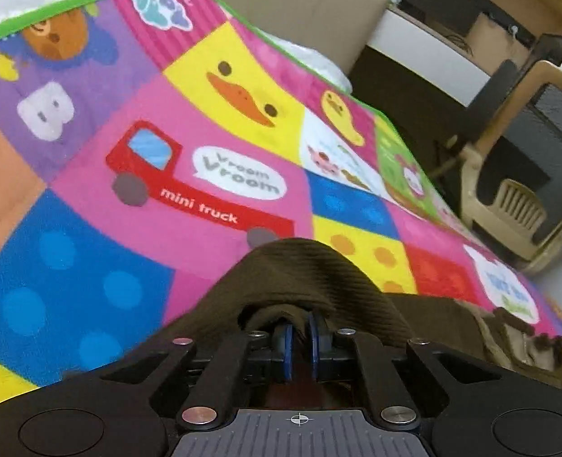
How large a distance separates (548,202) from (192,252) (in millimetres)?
991

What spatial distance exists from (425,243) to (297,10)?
3.050 feet

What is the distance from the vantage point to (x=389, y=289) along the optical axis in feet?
0.851

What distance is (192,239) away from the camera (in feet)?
0.717

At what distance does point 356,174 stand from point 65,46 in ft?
1.353

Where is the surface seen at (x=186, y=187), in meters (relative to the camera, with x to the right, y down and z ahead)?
(-0.072, -0.031, 0.249)

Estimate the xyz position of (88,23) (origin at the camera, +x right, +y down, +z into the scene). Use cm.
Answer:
(-16.3, -17.1, 20.8)

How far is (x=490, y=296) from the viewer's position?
319mm

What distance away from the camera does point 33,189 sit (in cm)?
14.6

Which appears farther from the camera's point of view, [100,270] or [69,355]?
[100,270]

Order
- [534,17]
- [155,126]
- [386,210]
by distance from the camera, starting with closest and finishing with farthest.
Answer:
[155,126] → [386,210] → [534,17]

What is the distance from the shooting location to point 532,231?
78.8 cm

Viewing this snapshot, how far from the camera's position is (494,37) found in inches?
47.11

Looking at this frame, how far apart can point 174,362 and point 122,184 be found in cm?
16.5

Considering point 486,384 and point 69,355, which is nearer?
point 486,384

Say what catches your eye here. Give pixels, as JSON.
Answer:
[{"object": "dark brown ribbed knit garment", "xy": [310, 280]}]

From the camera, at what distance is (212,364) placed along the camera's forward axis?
0.081 meters

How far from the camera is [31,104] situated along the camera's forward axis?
15.3 centimetres
